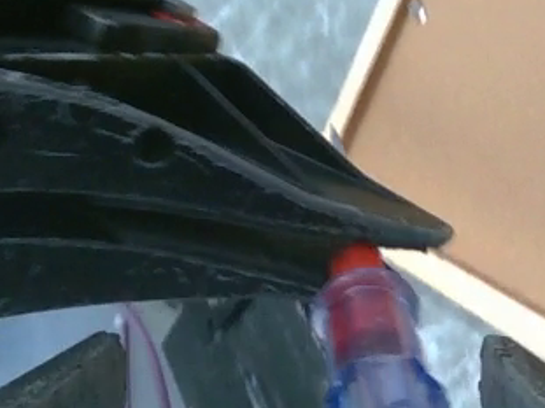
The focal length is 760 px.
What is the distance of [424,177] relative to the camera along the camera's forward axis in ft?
1.292

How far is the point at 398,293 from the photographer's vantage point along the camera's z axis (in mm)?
160

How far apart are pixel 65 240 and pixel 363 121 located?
0.307 m

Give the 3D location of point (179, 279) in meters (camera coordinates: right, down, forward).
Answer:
(-0.021, 0.017, 0.173)

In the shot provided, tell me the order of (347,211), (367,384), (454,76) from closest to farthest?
(367,384), (347,211), (454,76)

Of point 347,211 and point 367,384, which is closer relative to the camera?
point 367,384

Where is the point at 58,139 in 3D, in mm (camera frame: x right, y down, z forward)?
(-39, -12, 143)

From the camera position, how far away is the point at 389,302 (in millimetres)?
156

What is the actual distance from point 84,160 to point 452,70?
0.287m

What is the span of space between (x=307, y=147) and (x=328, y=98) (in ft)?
0.962

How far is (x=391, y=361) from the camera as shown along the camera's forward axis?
5.50 inches

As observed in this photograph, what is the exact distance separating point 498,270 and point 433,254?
0.113ft

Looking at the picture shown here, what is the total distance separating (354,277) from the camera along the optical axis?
16.2 centimetres

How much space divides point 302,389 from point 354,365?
1.016 ft

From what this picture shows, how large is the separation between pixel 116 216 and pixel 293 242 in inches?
1.60

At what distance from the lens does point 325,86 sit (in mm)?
496

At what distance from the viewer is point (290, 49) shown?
1.762ft

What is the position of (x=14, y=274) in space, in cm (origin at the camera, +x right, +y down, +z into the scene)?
(-5.0, 1.4, 15.3)

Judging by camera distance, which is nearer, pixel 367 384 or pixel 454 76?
pixel 367 384

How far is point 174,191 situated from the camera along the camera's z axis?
0.161 metres

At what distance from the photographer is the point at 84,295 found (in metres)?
0.165

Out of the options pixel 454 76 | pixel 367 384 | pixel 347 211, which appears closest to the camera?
pixel 367 384
